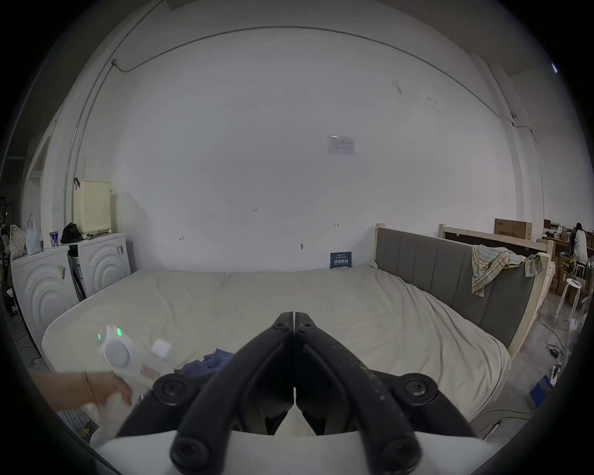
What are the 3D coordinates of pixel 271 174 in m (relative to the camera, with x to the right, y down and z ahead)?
(-0.189, -0.469, 1.233)

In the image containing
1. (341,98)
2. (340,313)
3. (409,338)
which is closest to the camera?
(409,338)

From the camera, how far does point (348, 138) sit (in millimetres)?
1236

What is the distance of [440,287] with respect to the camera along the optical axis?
0.588 meters

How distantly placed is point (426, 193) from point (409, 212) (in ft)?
0.989

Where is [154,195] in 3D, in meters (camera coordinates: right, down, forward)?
(-1.231, -0.366, 1.164)

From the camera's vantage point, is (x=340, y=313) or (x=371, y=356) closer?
(x=371, y=356)

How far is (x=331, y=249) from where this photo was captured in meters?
1.338

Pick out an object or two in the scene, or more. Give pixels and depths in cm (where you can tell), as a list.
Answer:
- shirt (212, 361)
- grey padded headboard (444, 274): 57.5 cm
- plaid cloth (496, 266)

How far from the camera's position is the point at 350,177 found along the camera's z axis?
1.280 metres

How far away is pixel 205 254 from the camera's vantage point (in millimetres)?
1265

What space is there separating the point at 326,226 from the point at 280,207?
37.1 cm

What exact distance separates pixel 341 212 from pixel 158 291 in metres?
1.362

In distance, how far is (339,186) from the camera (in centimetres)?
128.3

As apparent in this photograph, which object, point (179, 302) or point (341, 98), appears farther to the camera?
point (341, 98)

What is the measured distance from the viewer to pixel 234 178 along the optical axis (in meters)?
1.213

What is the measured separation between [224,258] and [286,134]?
1.069 m

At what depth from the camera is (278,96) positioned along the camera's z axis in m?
1.139
